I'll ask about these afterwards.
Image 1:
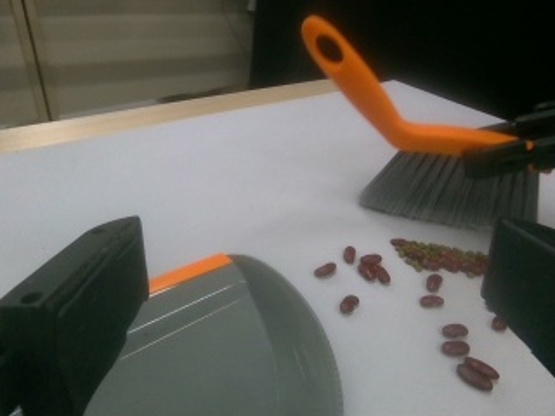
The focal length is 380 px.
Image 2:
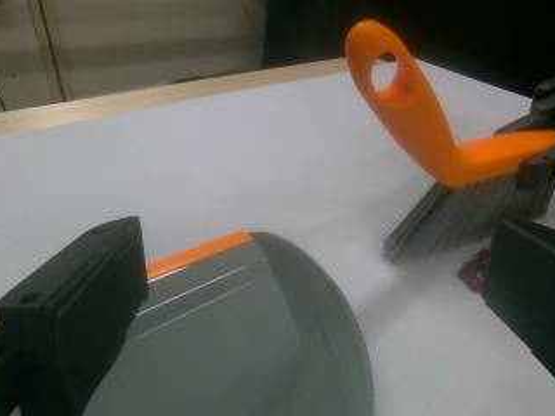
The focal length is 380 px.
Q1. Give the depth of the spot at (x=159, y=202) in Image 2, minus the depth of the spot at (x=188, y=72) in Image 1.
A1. -52.1 in

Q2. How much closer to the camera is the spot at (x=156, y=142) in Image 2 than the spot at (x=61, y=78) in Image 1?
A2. 37.8 in

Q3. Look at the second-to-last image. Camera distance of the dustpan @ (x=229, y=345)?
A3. about 7.6 in

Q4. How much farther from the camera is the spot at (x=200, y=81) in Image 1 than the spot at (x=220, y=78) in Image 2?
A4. 44.0 in

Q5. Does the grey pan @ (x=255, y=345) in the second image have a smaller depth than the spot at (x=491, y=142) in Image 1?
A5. yes

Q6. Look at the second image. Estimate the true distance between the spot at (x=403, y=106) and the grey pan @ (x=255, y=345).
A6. about 5.2 in

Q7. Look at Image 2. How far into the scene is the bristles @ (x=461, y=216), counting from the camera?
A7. about 9.6 in

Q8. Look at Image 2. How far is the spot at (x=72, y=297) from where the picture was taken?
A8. about 2.4 in

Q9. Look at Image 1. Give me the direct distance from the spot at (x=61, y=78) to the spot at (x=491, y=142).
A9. about 56.0 in

